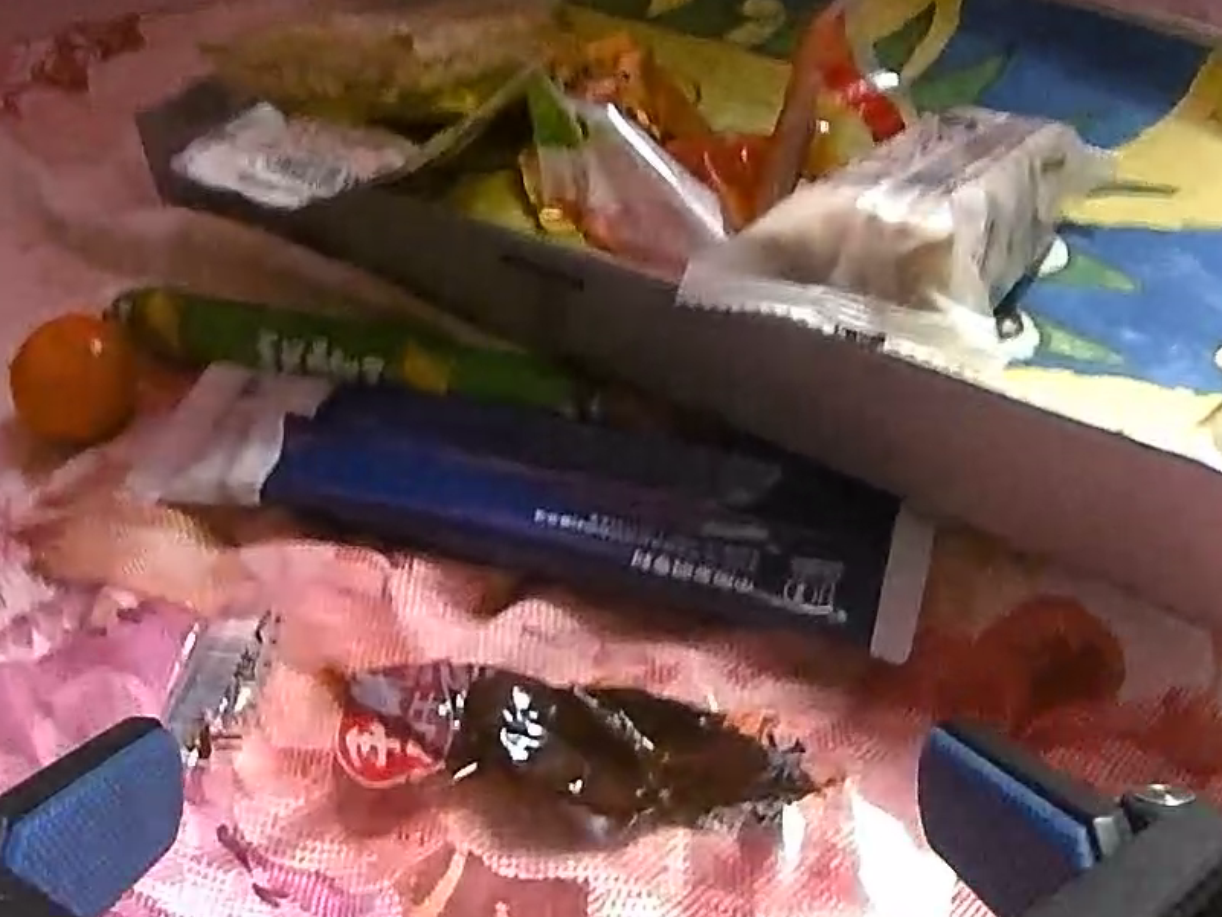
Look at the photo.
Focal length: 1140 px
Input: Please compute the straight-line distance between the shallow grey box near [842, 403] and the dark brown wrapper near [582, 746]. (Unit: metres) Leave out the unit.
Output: 0.08
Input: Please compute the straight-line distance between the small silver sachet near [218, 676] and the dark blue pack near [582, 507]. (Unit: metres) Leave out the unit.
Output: 0.08
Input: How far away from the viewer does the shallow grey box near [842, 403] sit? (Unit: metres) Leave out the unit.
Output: 0.21
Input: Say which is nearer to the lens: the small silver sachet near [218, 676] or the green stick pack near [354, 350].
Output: small silver sachet
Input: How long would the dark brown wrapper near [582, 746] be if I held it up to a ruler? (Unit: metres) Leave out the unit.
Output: 0.09
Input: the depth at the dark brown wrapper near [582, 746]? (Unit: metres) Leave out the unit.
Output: 0.19
